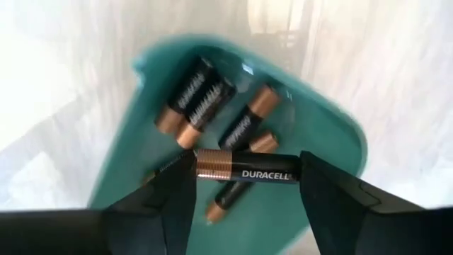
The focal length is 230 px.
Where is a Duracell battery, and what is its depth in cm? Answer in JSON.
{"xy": [260, 106], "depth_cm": 13.6}
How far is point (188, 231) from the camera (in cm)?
8.8
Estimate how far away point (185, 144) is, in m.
0.141
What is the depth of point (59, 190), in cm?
17.3
